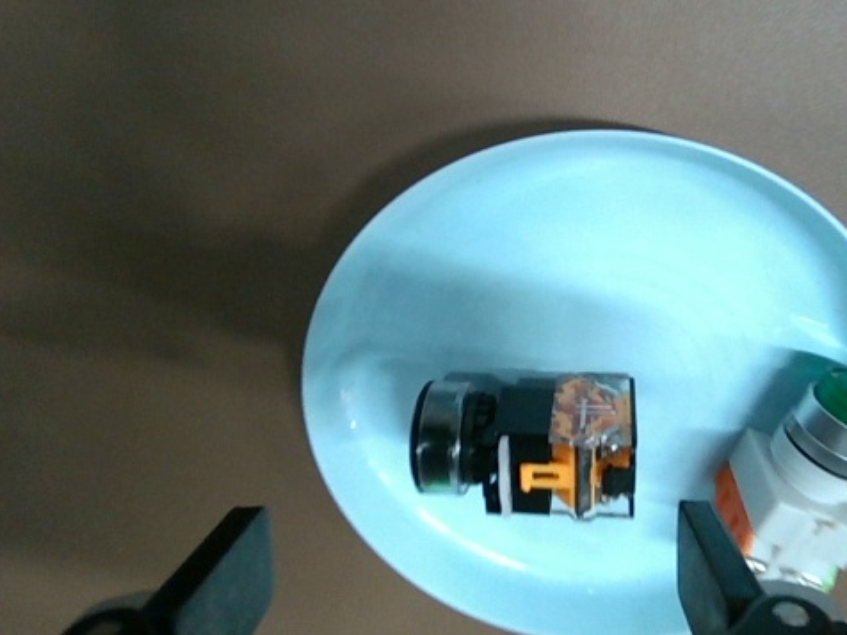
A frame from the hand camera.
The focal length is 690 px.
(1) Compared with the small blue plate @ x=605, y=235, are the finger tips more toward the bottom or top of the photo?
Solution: Bottom
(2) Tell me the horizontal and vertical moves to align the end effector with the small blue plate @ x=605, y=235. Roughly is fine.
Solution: Right by 4 centimetres and up by 6 centimetres
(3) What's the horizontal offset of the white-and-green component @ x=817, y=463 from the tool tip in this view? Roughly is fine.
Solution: Right by 10 centimetres
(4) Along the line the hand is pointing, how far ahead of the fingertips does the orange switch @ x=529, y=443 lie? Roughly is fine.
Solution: 3 centimetres
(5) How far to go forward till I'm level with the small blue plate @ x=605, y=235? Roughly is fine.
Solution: 5 centimetres
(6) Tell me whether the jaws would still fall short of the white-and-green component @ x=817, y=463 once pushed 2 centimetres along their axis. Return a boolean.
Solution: True
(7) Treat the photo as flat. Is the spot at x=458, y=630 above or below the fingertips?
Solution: Below
